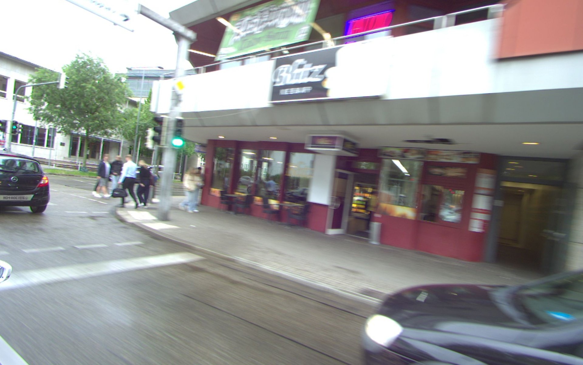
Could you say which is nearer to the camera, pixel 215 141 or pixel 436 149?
pixel 436 149

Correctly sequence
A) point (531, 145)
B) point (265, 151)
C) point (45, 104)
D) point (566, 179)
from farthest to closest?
point (45, 104), point (265, 151), point (566, 179), point (531, 145)

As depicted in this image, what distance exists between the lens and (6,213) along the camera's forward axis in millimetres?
7507

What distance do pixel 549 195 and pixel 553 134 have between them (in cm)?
599

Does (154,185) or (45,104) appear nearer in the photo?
(154,185)

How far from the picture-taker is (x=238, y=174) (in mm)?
15922

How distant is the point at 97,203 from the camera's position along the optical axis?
38.0 ft

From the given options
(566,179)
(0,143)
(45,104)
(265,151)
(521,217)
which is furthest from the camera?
(0,143)

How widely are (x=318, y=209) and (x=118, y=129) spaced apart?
75.3 ft

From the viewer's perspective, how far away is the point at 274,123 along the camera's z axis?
317 inches

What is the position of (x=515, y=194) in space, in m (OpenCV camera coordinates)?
(13.35, 0.23, 17.98)

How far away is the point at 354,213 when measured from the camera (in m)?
17.4

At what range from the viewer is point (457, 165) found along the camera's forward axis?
8281mm

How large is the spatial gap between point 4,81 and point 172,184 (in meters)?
39.2

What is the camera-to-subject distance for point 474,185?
8.02 metres

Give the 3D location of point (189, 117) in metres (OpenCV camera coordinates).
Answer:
(-3.48, -2.37, 10.13)

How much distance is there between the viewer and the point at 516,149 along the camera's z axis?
23.0ft

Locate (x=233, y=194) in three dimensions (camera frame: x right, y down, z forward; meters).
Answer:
(-2.59, 0.15, 13.16)

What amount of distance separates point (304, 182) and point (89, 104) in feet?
59.5

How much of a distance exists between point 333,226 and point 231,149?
21.7 feet

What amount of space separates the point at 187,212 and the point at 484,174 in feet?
32.6

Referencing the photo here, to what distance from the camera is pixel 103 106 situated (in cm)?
2425

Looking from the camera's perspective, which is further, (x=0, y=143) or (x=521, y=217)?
(x=0, y=143)
